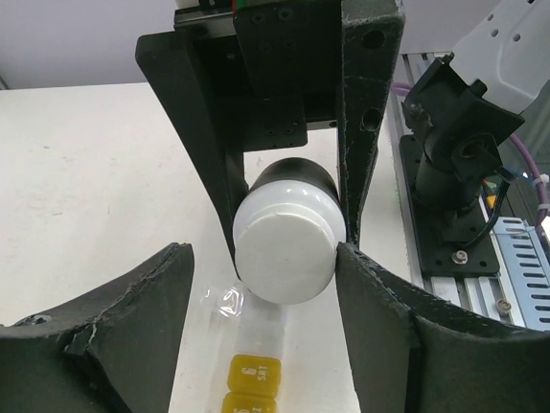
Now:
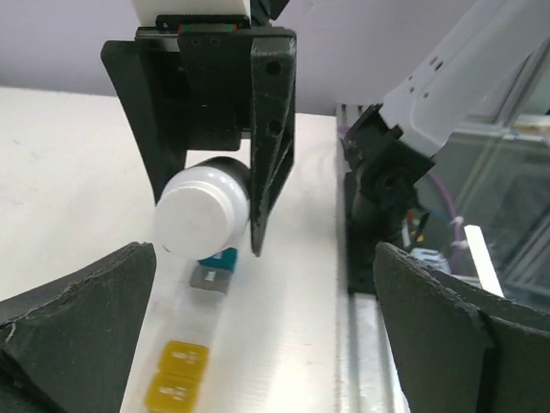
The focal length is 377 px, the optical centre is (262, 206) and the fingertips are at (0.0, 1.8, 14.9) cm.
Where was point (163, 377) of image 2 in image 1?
[235, 397]
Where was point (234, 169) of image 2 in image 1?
[311, 173]
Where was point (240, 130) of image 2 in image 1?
[308, 121]
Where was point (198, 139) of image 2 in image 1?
[256, 138]
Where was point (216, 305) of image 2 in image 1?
[279, 307]
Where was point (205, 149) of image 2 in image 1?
[265, 148]
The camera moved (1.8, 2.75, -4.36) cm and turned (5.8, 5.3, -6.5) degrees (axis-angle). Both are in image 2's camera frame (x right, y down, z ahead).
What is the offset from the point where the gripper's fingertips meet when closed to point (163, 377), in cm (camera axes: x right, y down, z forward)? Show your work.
Same point in image 1: (235, 397)
Lens distortion: small
With the camera's turn undone = (235, 397) rotated by (-5.8, -5.3, 6.5) degrees = (172, 444)
Shift in y = 444 - 377 = 67 px
Pixels from centre = 444 - 206 = 238 px
Depth = (focal length · move down - pixels from centre · move ahead) / shift = (377 · 2.75 - 238 · (-4.36)) / 67 = (1036.75 - (-1037.68)) / 67 = 2074.43 / 67 = 31.0 cm
Right of the camera = (x - centre x) · depth / focal length = (163 - 262) · 31.0 / 377 = -8.1 cm
Down from the camera = (y - centre y) · depth / focal length = (377 - 206) · 31.0 / 377 = 14.1 cm
From the fingertips = (right, down, depth) - fingertips = (-8.1, 14.1, 31.0) - (0.0, 1.8, 14.9) = (-8.1, 12.3, 16.1) cm
Would closing now pinch that exact spot? no
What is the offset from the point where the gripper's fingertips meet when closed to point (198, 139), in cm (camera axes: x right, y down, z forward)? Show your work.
Same point in image 1: (256, 138)
Lens distortion: small
With the camera's turn undone = (256, 138) rotated by (-5.8, -5.3, 6.5) degrees = (227, 174)
Shift in y = 174 - 139 = 35 px
Pixels from centre = 174 - 206 = -32 px
Depth = (focal length · move down - pixels from centre · move ahead) / shift = (377 · 2.75 - (-32) · (-4.36)) / 35 = (1036.75 - 139.52) / 35 = 897.23 / 35 = 25.6 cm
Right of the camera = (x - centre x) · depth / focal length = (198 - 262) · 25.6 / 377 = -4.3 cm
Down from the camera = (y - centre y) · depth / focal length = (139 - 206) · 25.6 / 377 = -4.5 cm
From the fingertips = (right, down, depth) - fingertips = (-4.3, -4.5, 25.6) - (0.0, 1.8, 14.9) = (-4.3, -6.3, 10.7) cm
Would closing now pinch that exact spot? no
